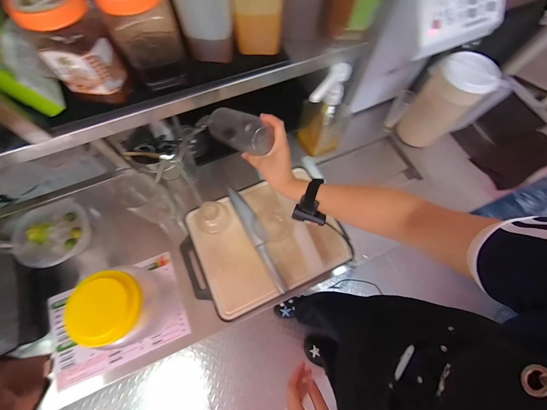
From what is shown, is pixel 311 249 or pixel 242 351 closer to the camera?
pixel 311 249

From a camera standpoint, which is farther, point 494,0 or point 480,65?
point 480,65

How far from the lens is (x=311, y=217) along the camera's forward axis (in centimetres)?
49.4

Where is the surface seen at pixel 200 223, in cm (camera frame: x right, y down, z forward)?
(-19.2, 5.0, 63.2)

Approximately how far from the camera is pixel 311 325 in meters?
1.205

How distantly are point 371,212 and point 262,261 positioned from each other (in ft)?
1.060

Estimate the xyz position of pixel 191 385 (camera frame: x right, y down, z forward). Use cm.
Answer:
(-39.9, 88.5, 116.6)

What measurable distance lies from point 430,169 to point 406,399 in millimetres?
608

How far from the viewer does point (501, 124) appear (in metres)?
0.910

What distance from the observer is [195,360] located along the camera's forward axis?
1.200 m

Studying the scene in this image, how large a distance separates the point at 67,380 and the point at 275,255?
1.756 feet

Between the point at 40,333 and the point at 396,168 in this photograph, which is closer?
the point at 40,333

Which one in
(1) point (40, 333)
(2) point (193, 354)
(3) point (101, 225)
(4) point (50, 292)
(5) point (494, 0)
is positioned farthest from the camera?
(2) point (193, 354)

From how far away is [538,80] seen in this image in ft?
3.983

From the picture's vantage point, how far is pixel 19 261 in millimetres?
545

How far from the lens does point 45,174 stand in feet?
1.974

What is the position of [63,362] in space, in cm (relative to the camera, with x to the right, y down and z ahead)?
(-47.3, 35.4, 53.7)

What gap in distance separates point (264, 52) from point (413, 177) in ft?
1.922

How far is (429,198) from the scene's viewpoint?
0.746 metres

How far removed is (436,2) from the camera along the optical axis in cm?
45.7

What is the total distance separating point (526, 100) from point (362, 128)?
0.598 m

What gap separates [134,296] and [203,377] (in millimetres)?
1020

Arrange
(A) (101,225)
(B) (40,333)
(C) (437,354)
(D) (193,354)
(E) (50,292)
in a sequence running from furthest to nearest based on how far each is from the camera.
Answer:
1. (D) (193,354)
2. (A) (101,225)
3. (E) (50,292)
4. (B) (40,333)
5. (C) (437,354)
